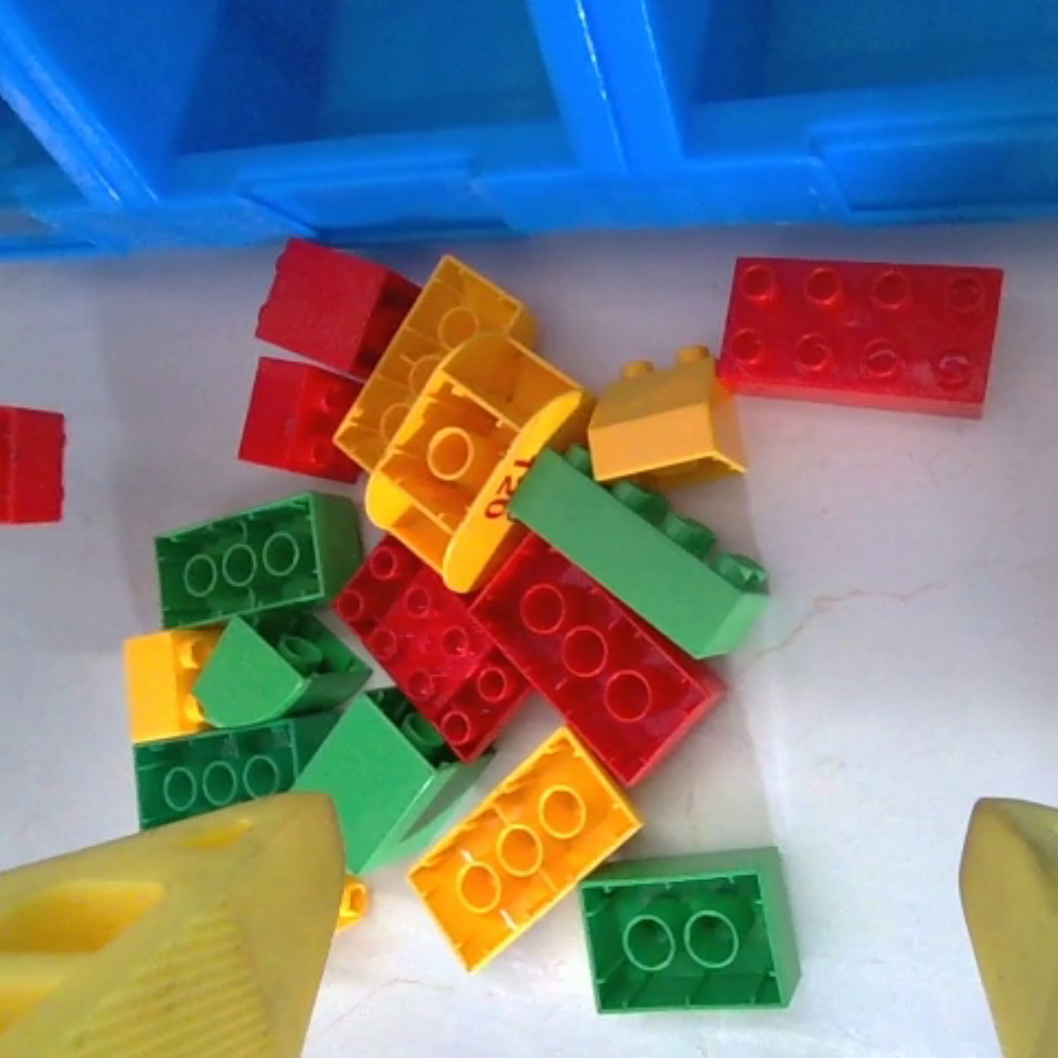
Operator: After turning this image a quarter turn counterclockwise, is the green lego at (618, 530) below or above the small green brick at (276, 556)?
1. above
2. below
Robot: 1
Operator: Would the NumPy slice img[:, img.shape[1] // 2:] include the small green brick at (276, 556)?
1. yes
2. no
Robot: 2
